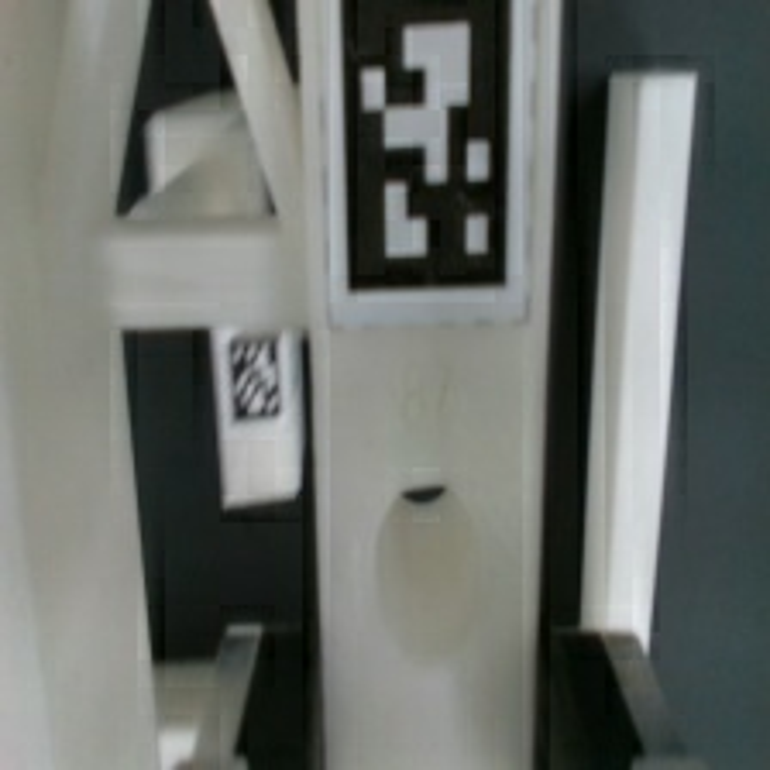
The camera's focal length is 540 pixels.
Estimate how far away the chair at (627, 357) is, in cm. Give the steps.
Physical span ≈ 3.0 cm
Edges: (597, 355), (672, 361)
Span in pixels = sqrt((672 - 597)^2 + (361 - 355)^2) = 75 px
Distance = focal length * physical span / span in pixels = 540 * 3.0 / 75 = 21.6 cm
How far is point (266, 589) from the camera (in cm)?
27.2
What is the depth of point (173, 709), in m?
0.267
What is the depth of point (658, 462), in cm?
23.1
